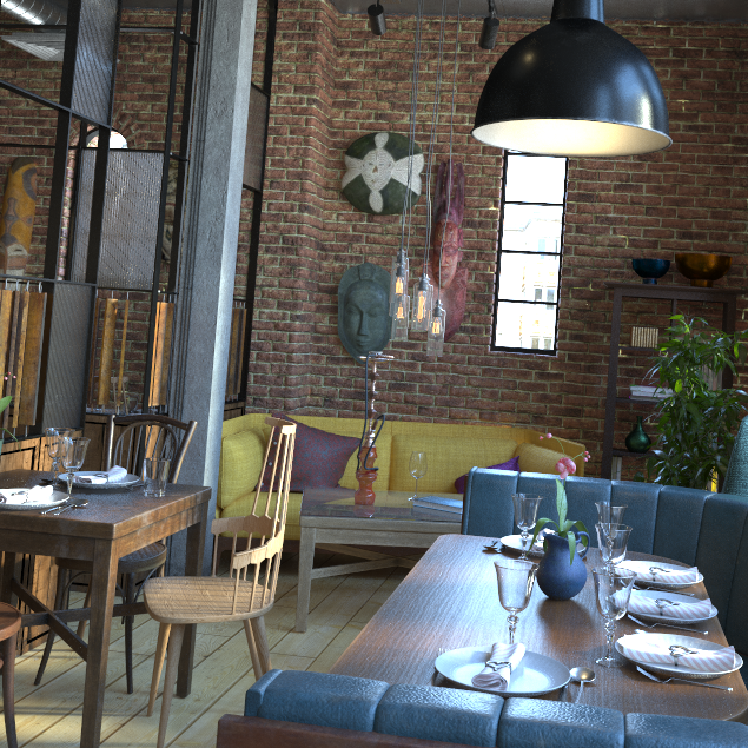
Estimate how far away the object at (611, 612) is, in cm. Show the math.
Endpoints: (611, 572), (611, 667)
True span ≈ 20.3 cm
Span in pixels = 667 − 572 = 95 px
Focal length ≈ 1040 px
Distance = focal length × true span ÷ span in pixels = 1040 × 20.3 ÷ 95 = 222.2 cm
